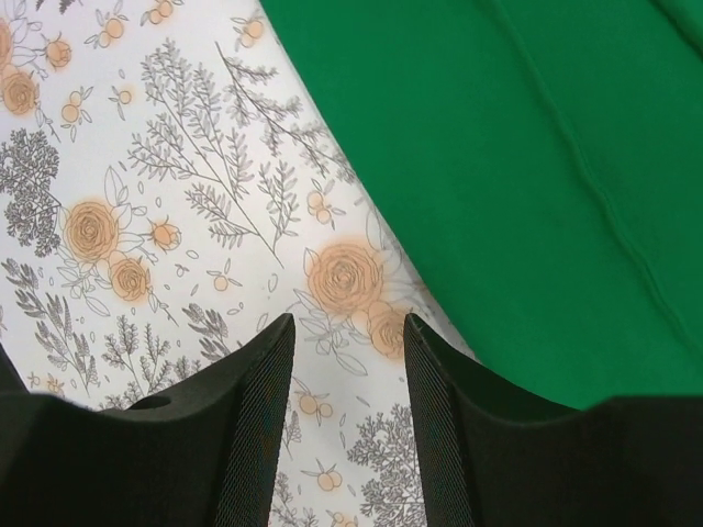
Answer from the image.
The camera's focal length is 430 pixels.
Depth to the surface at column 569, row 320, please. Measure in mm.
It's about 211 millimeters away.

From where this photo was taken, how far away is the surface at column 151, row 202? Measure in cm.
Maybe 27 centimeters.

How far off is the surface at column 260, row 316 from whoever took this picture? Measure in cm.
I'd say 26 centimeters.

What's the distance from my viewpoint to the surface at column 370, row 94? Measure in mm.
Close to 228 millimeters.

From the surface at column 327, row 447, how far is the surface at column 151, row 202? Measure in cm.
About 18 centimeters apart.

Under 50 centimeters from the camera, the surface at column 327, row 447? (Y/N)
Y.

